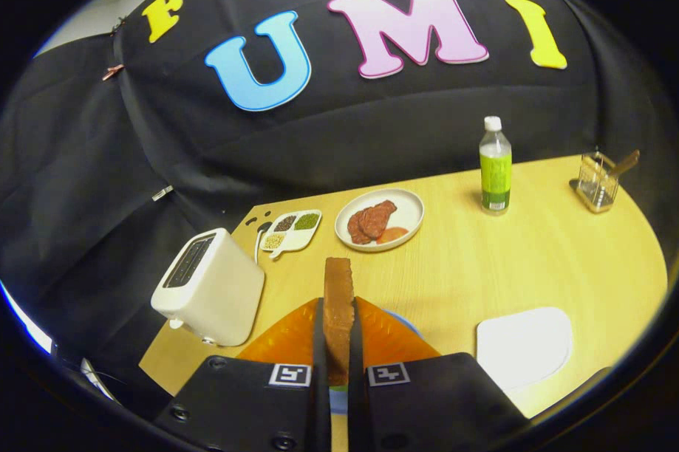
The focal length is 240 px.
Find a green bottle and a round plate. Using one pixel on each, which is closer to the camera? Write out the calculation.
Green bottle: at (493, 147), depth ≈ 34.0 cm
Round plate: at (408, 216), depth ≈ 51.8 cm
Compare the depths: 34.0 < 51.8
Answer: green bottle
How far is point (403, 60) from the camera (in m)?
0.47
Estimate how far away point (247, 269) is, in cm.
43.7
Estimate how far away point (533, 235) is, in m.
0.32
